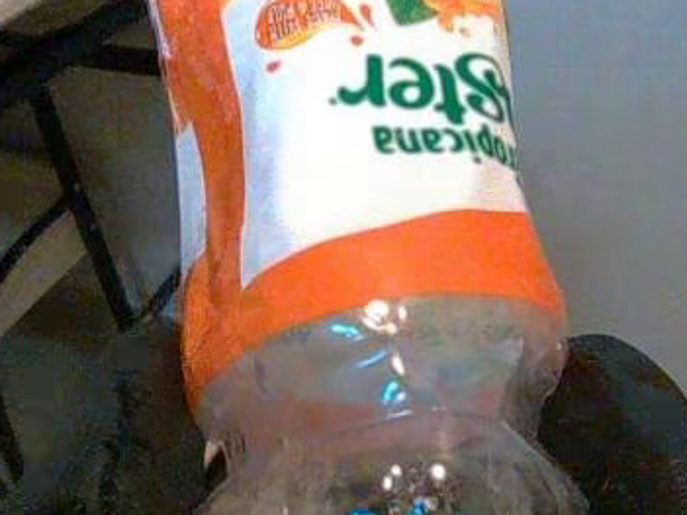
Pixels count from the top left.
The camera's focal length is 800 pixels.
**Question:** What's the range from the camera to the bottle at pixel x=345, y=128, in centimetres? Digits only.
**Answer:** 8.0

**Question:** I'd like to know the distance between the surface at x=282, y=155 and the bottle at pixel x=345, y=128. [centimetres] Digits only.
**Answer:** 0.7

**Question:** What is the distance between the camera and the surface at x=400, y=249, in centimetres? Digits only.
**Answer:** 7.5

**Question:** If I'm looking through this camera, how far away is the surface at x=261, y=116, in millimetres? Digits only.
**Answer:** 83

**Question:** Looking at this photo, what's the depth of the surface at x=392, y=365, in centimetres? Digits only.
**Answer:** 7.2

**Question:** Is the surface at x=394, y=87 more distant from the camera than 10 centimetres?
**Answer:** no

